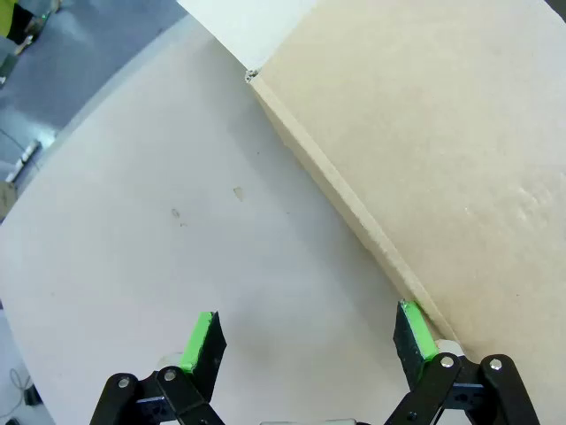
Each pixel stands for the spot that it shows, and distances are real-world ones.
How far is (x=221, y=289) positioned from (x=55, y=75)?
198.1cm

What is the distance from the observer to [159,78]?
293 millimetres

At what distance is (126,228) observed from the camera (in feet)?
0.908

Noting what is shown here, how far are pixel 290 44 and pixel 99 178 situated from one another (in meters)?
0.236

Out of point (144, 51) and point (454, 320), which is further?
point (144, 51)

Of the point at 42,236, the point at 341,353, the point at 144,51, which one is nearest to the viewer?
the point at 341,353

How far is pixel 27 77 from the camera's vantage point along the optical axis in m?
1.510

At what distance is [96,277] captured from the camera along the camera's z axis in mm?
278

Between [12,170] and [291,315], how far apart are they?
1947 mm

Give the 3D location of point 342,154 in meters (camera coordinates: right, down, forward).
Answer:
(0.030, -0.032, 0.159)

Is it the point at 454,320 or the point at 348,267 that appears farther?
the point at 348,267

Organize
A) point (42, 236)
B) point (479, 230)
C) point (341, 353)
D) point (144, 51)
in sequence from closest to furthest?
point (479, 230) < point (341, 353) < point (42, 236) < point (144, 51)

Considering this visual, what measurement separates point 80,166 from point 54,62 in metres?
1.891

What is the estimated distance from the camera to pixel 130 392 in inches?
3.39

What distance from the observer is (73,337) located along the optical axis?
27.7cm

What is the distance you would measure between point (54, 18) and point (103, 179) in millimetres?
2387

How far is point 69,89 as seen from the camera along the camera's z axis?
1.385m

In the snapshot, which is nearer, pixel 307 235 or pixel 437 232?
pixel 437 232

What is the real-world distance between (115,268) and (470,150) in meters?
0.297

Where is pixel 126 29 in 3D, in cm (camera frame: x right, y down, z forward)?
(-83.4, -100.3, 136.8)

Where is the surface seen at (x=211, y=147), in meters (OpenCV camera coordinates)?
(-0.062, -0.061, 0.270)

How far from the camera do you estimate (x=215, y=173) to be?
266 millimetres

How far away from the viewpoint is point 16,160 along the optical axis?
1361 millimetres
